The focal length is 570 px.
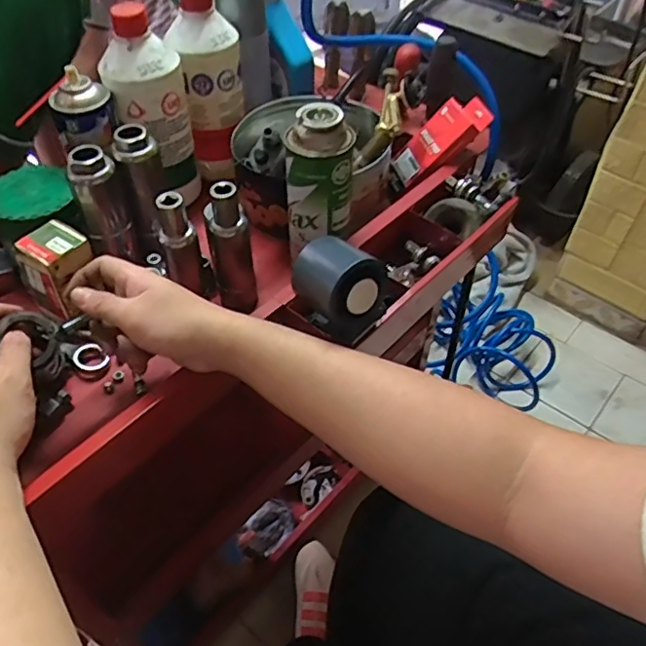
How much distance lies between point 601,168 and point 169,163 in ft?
3.573

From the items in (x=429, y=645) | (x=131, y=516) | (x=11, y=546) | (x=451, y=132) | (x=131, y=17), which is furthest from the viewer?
(x=131, y=516)

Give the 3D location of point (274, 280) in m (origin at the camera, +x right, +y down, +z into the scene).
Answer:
(-0.057, -0.048, 0.650)

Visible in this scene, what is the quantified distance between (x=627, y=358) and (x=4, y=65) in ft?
4.984

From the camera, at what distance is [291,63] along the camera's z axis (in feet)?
2.543

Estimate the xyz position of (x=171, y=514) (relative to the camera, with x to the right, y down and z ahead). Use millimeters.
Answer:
(-312, 395, 1130)

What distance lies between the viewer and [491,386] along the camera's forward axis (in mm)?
1392

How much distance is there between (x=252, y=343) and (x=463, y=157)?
44.5 cm

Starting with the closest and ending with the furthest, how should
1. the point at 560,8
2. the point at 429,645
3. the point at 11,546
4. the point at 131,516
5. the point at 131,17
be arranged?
the point at 11,546 → the point at 429,645 → the point at 131,17 → the point at 131,516 → the point at 560,8

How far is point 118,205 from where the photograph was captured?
23.42 inches

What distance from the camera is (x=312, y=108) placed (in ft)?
1.739

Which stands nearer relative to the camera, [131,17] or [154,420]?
[131,17]

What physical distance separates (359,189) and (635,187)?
3.158 feet

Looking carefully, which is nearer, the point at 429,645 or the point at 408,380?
the point at 408,380

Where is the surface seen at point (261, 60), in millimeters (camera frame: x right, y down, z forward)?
(-83, -346, 766)

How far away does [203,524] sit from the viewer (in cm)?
113.5

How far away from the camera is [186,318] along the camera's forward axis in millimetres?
438

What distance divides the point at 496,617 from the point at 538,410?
0.917 metres

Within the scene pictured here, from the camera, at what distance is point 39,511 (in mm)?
1036

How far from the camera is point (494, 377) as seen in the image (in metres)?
1.437

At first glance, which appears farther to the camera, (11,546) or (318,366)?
(318,366)

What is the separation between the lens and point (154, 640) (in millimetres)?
921
